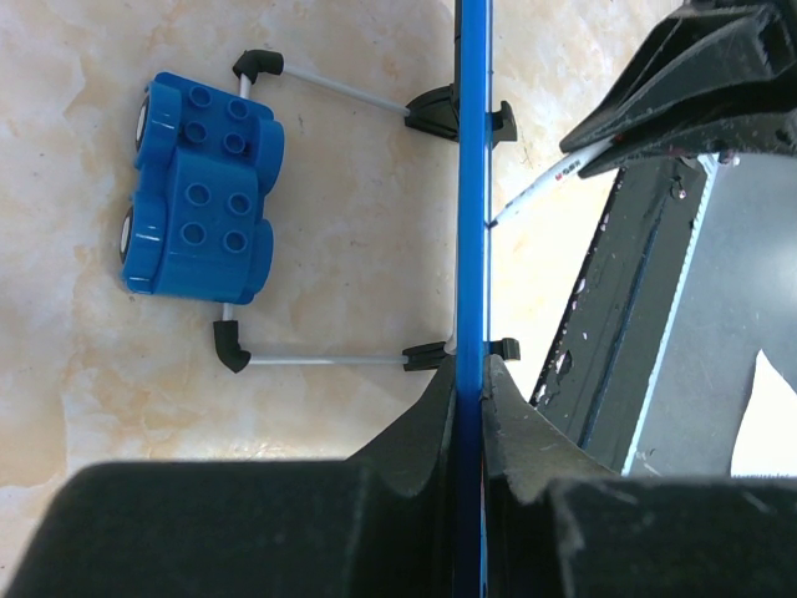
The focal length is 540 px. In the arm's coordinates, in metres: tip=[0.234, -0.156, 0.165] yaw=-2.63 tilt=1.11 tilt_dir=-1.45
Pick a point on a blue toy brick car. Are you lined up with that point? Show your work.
Blue toy brick car: at (197, 231)
Spot straight below the gripper: (286, 364)
Offset right in the picture: about -0.051 m
Offset up in the picture: about 0.054 m
Picture right, in the arm's axes = (cos(yaw), sin(yaw)) = (cos(-2.63), sin(-2.63)) = (-0.872, -0.490)
Picture up, in the arm's axes = (-sin(yaw), cos(yaw)) = (0.490, -0.872)
Move = offset right * picture right + offset up * picture up = -0.051 * (-0.872, -0.490) + 0.054 * (0.490, -0.872) = (0.071, -0.022) m
New position = tip + move = (0.234, -0.156) + (0.071, -0.022) = (0.305, -0.178) m
Length of the move = sqrt(0.071^2 + (-0.022)^2) = 0.074 m
Lined up (within 0.02 m)? 0.074 >= 0.02, so no
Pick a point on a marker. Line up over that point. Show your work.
Marker: at (585, 155)
Spot straight below the gripper: (286, 364)
Offset right in the picture: about 0.116 m
Offset up in the picture: about 0.107 m
Picture right, in the arm's axes = (cos(yaw), sin(yaw)) = (cos(-2.63), sin(-2.63)) = (-0.872, -0.490)
Picture up, in the arm's axes = (-sin(yaw), cos(yaw)) = (0.490, -0.872)
Move = offset right * picture right + offset up * picture up = 0.116 * (-0.872, -0.490) + 0.107 * (0.490, -0.872) = (-0.049, -0.150) m
New position = tip + move = (0.234, -0.156) + (-0.049, -0.150) = (0.185, -0.306) m
Length of the move = sqrt((-0.049)^2 + (-0.150)^2) = 0.158 m
Already lined up (within 0.02 m)? 0.158 >= 0.02, so no
